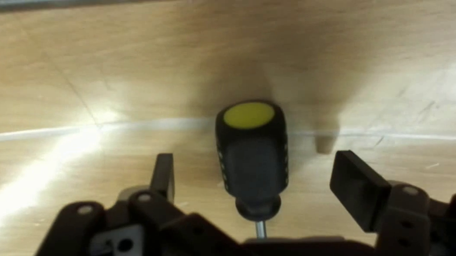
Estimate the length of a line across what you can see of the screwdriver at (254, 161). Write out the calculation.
Physical size ≈ 3.1 cm
Edge pixels: (220, 166), (287, 157)
Size in the image = √((287 - 220)² + (166 - 157)²) = 68 px
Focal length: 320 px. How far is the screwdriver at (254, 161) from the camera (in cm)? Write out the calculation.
Distance from the camera = focal length · physical size / size in the image = 320 · 3.1 / 68 = 14.6 cm
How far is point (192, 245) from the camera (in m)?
0.083
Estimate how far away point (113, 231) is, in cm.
10.3
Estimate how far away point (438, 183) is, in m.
0.174
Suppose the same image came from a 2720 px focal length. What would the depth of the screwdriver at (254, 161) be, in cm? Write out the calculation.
Distance from the camera = focal length · physical size / size in the image = 2720 · 3.1 / 68 = 124.0 cm
